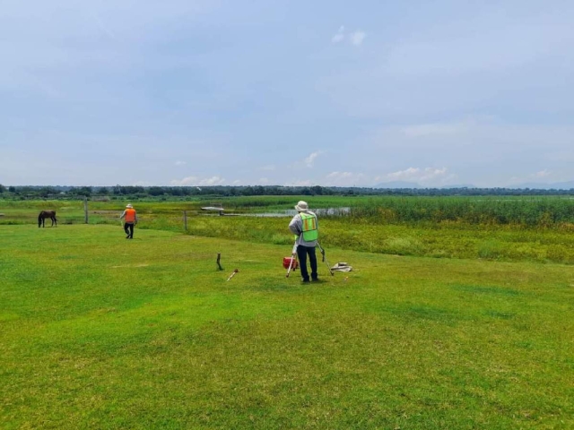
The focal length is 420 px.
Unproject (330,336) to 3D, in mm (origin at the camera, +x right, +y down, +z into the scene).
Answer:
(616, 1721, 5934)

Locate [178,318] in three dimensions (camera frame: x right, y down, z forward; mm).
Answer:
(-1736, 1664, 6730)

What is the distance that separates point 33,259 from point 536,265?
49.3 feet

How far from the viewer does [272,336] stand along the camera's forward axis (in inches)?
233

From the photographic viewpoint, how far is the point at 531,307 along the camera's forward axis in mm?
7523

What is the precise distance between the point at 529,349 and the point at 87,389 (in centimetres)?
537

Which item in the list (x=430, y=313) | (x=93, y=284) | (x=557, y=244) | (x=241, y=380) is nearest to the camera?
(x=241, y=380)

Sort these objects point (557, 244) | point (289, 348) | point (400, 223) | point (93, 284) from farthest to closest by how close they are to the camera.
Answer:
point (400, 223)
point (557, 244)
point (93, 284)
point (289, 348)

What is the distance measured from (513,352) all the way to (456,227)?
24.2 metres

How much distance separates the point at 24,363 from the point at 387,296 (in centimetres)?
600

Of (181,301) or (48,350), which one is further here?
(181,301)

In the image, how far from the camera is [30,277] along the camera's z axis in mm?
9766

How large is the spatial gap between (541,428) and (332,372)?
2.03 metres

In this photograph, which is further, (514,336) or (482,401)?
(514,336)

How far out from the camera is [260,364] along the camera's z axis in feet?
16.4

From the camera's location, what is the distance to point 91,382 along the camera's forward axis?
4.50 metres

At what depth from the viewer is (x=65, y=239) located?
17.6 meters

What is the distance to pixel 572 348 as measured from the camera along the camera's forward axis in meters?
5.54

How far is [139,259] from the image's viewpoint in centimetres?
1292

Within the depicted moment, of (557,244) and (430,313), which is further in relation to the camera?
(557,244)

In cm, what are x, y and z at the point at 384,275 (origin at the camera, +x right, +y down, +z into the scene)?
(246, 153, 1059)

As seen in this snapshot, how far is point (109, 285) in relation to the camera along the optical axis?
9172 millimetres

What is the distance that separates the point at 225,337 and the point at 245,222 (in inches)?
1007
